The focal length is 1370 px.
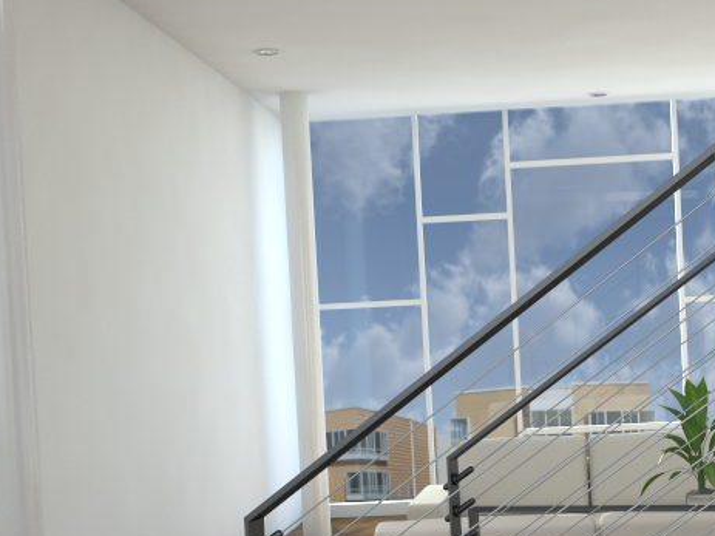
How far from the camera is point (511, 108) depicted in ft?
27.0

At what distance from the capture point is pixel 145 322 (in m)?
5.38

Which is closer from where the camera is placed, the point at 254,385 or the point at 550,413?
the point at 254,385

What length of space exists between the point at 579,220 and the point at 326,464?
20.7 feet

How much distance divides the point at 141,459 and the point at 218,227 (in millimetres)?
1690

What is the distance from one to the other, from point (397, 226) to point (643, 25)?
2634mm

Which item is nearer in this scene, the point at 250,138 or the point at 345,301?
the point at 250,138

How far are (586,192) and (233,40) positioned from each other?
2.86m

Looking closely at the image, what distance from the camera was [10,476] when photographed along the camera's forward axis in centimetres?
326

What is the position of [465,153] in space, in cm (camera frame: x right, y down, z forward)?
(66, -69, 830)

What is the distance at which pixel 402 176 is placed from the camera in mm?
8353

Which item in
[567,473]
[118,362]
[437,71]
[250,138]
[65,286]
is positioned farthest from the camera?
[250,138]

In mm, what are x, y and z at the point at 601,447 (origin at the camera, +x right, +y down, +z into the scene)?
(1156, 848, 6388)

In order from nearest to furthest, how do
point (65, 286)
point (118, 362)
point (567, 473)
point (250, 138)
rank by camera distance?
point (65, 286) → point (118, 362) → point (567, 473) → point (250, 138)

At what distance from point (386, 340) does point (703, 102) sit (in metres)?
2.37

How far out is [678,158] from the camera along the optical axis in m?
8.12

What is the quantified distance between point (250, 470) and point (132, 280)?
1978mm

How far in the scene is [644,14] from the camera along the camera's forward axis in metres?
5.85

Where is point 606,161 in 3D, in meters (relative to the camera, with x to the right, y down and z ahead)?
(1.49, -0.64, 8.15)

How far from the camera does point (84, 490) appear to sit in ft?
15.0

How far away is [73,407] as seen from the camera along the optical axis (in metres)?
4.54

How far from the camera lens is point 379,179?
8.37m
